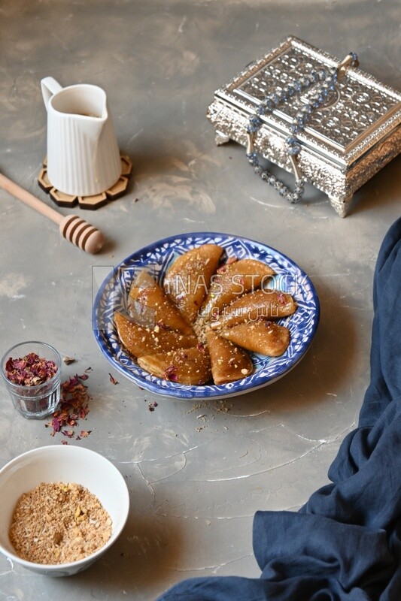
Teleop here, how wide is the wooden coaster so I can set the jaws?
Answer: 0.1 m, roughly.
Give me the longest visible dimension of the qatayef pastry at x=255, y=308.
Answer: About 0.1 m.
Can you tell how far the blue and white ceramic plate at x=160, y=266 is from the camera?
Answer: The camera is 1.6 m from the blue and white ceramic plate at x=160, y=266.
